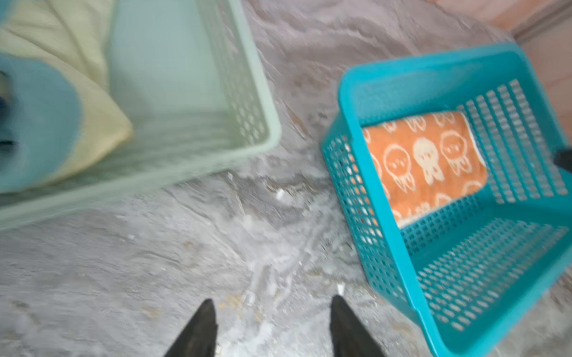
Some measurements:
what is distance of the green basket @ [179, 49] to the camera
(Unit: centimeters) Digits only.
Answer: 26.9
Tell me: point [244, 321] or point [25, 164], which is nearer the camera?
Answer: point [25, 164]
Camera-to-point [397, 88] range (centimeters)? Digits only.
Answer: 28.6
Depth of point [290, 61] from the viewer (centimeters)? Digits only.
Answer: 32.7
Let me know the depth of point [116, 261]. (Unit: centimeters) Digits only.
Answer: 20.9
